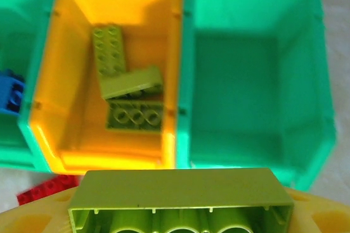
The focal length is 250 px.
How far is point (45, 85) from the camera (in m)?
0.212
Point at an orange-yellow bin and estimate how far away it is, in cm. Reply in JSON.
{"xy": [73, 78], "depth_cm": 25.3}
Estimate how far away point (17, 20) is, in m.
0.283
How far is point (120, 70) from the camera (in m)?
0.268
